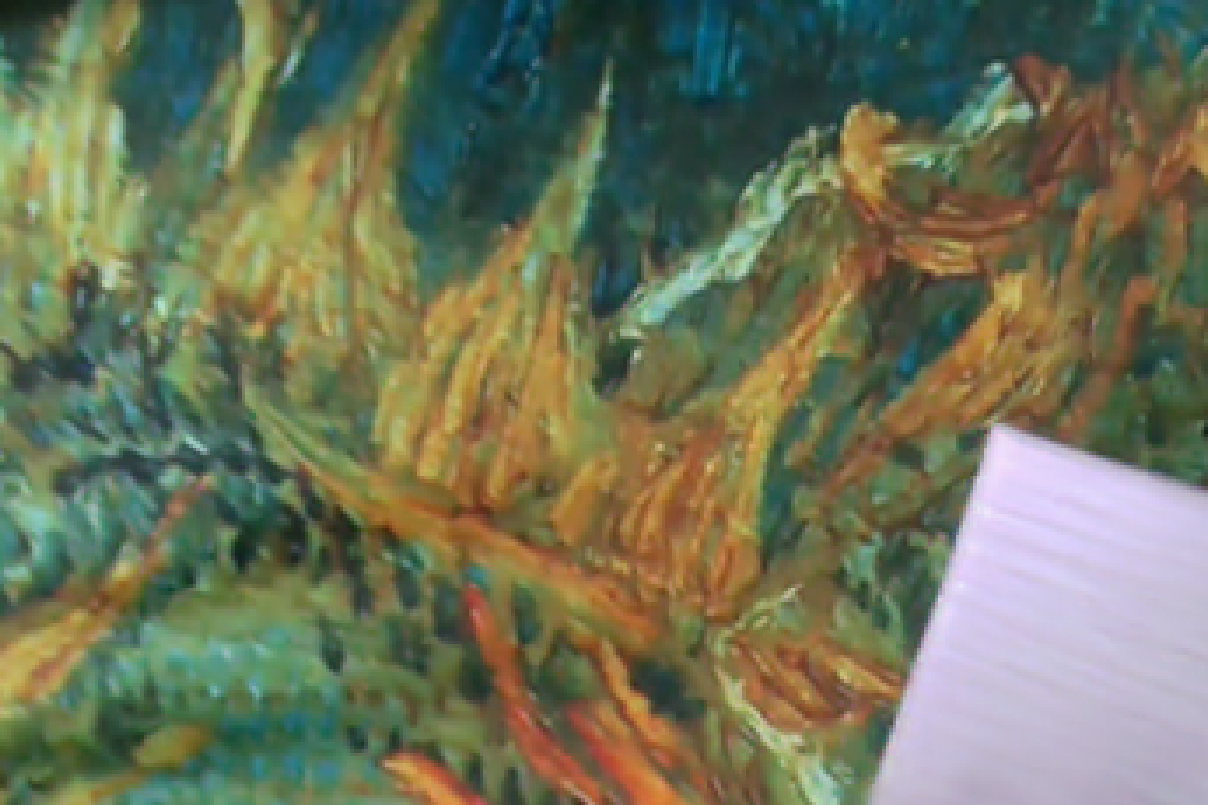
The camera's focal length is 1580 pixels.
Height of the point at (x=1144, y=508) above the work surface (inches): 2.7
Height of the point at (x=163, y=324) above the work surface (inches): 0.0
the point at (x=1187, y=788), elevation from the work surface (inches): 3.0
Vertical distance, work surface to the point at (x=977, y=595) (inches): 2.5
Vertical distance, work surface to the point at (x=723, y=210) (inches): 0.0
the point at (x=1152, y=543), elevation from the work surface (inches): 2.7
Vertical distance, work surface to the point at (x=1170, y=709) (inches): 2.9
